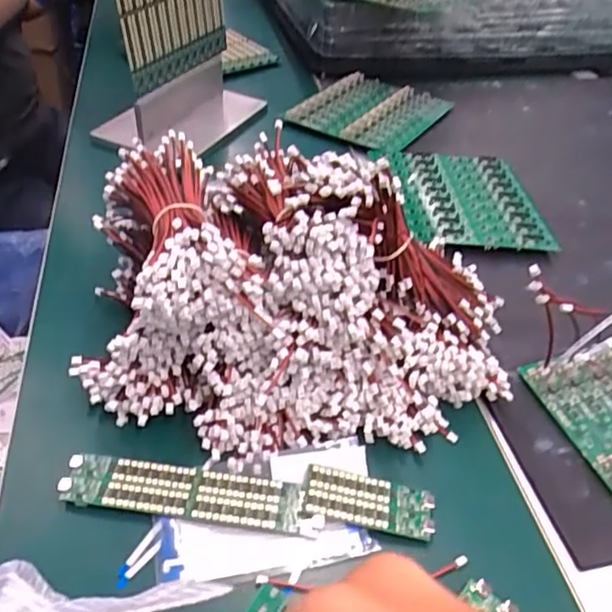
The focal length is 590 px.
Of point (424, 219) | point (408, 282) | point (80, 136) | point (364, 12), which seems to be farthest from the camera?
point (364, 12)

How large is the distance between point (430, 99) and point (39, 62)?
1.044m

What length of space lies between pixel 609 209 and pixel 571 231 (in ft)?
0.254

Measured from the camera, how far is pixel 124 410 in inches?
16.75

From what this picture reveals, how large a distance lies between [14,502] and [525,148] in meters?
0.725

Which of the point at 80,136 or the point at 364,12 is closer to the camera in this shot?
the point at 80,136

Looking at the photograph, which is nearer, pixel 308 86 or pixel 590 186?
pixel 590 186

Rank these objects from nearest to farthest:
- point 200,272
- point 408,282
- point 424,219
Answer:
point 200,272 < point 408,282 < point 424,219

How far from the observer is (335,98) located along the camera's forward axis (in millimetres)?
809

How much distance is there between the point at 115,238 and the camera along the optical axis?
1.545 ft

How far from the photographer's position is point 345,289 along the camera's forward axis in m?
0.375

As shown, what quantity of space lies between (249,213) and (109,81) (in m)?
0.730

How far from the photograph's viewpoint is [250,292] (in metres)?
0.374

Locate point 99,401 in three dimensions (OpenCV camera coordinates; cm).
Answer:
(-15.0, 6.9, 43.0)

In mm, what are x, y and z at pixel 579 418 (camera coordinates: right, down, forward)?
(205, 84, 446)

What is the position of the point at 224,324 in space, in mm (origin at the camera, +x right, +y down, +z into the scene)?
(-53, 12, 388)

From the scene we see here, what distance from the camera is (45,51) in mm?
1423

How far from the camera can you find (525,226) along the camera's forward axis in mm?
606

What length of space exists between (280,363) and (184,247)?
0.093 metres

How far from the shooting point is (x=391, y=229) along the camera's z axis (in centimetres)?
43.0

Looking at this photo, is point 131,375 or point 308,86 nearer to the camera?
point 131,375

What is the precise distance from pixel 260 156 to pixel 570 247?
336 mm

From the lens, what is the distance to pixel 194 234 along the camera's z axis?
0.361 meters
